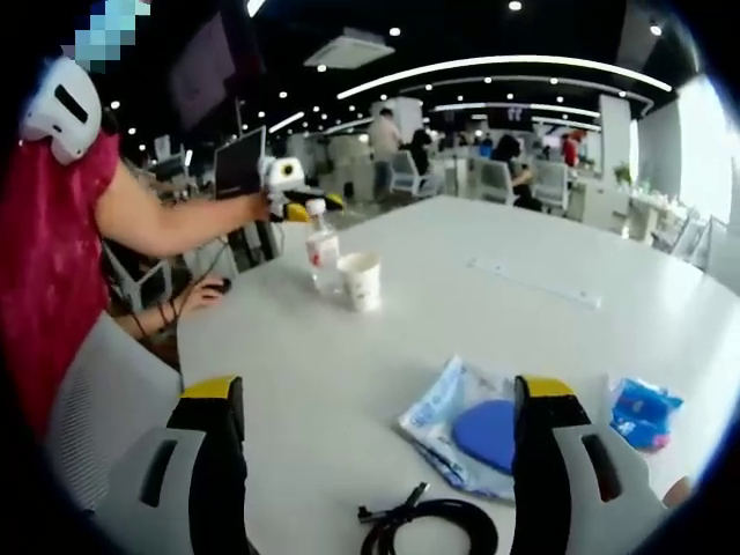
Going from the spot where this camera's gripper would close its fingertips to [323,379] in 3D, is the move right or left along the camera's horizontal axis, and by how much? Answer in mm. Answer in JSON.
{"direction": "left", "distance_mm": 77}

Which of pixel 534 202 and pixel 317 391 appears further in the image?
pixel 534 202

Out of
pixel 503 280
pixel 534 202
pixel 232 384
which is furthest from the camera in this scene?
pixel 534 202

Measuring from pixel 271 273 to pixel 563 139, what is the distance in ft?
17.634

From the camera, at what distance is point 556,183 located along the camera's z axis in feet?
6.919

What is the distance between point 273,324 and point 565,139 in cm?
545.1

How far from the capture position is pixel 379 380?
28.1cm

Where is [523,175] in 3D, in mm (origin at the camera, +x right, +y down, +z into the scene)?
(1448, -954, 1945)

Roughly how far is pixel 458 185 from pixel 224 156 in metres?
3.406

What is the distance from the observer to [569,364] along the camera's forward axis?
0.778 ft

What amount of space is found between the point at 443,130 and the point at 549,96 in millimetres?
2739

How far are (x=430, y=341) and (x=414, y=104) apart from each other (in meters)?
5.270

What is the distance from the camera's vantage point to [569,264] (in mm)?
457

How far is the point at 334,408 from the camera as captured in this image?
0.249 meters

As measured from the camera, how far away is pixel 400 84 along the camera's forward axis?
13.537 feet

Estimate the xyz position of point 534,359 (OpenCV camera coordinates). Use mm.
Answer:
(215, 116, 265)

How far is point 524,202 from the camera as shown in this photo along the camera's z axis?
2.017 metres

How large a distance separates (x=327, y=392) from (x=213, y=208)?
38.4 centimetres

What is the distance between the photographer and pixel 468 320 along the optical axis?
1.166 feet

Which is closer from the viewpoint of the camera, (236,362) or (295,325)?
(236,362)

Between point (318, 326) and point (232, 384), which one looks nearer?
point (232, 384)

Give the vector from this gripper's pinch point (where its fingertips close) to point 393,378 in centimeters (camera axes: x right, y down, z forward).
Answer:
(1.2, 7.5, 15.4)

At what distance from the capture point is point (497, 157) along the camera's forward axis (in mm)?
1950

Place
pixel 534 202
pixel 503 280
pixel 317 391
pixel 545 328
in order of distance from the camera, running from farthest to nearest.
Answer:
1. pixel 534 202
2. pixel 503 280
3. pixel 545 328
4. pixel 317 391

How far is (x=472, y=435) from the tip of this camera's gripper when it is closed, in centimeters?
14.6

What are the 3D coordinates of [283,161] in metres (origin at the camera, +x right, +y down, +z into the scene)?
(-0.172, -0.211, 0.409)

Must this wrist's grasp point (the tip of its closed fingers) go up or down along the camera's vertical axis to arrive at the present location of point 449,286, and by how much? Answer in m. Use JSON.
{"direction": "up", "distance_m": 0.030}
